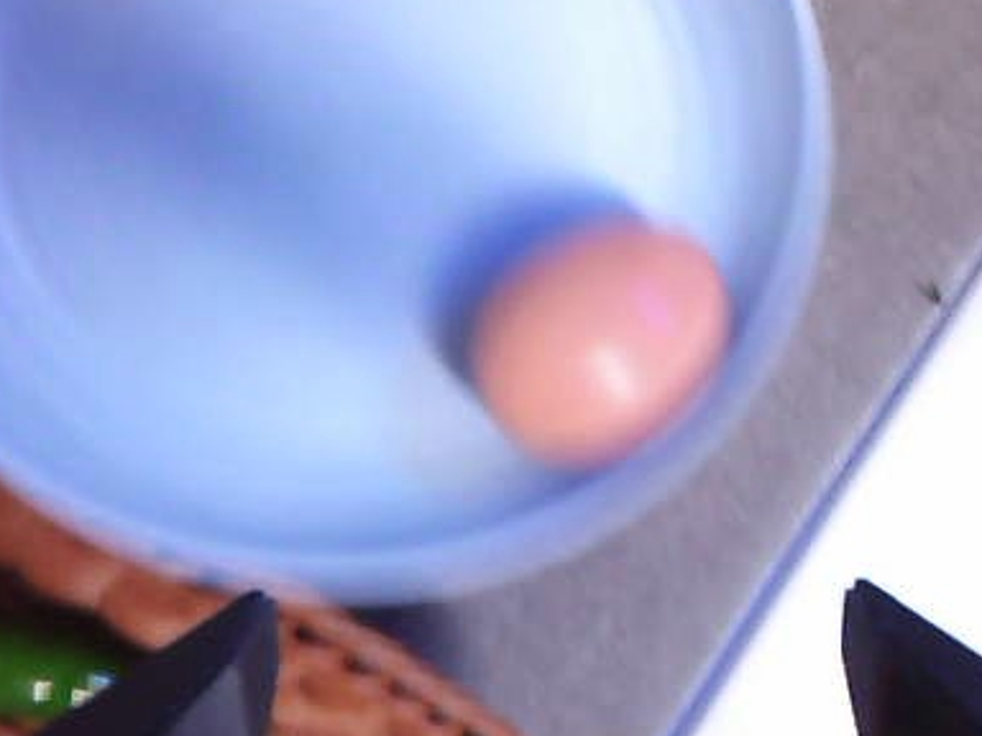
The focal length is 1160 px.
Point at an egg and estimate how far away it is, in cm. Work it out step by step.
Location: (599, 341)
Edges: (491, 418), (713, 258)
Apparent size = sqrt((713 - 491)^2 + (418 - 258)^2) = 274 px
True size: about 5.6 cm
Distance from the camera = focal length * true size / apparent size = 1160 * 5.6 / 274 = 23.7 cm
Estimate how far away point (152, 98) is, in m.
0.228
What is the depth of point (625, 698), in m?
0.316
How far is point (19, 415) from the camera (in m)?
0.205
